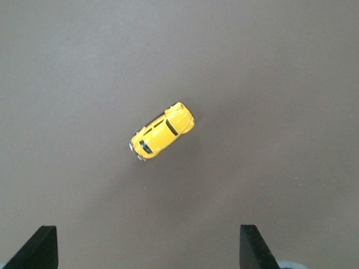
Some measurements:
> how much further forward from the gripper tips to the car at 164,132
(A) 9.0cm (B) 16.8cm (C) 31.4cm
(C)
